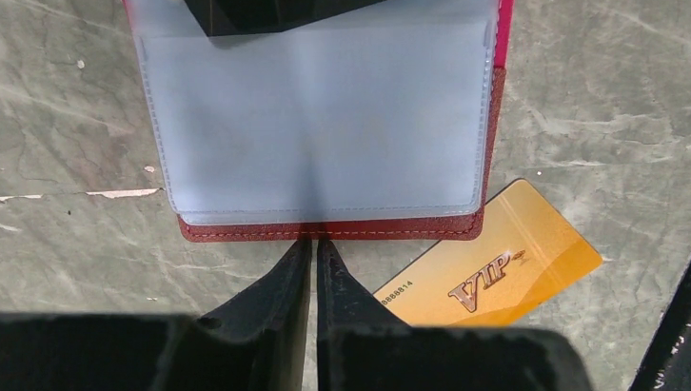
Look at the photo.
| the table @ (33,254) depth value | 150 millimetres |
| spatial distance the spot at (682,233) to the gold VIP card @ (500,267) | 66 millimetres |
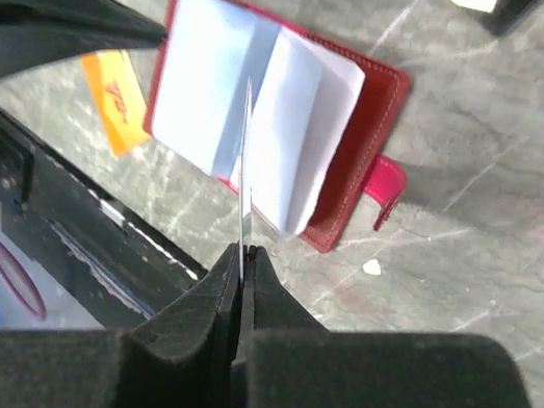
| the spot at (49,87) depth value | 379 millimetres |
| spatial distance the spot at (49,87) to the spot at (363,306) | 314 millimetres |
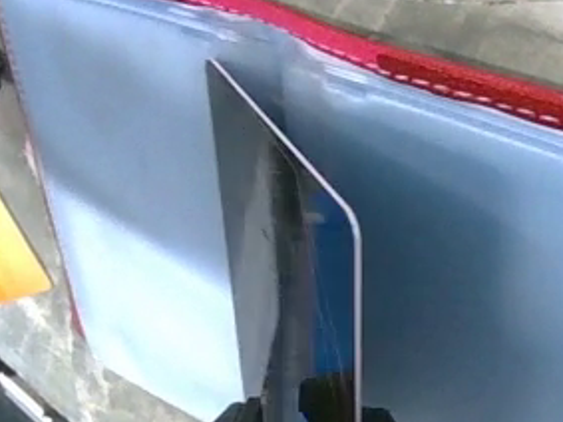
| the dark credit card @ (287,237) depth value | 132 millimetres |
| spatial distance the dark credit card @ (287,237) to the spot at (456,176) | 30 millimetres |
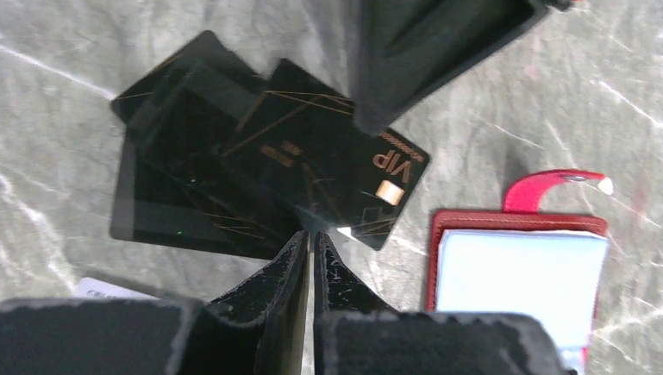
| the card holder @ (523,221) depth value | 196 millimetres |
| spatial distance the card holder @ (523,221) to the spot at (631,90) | 101 millimetres |
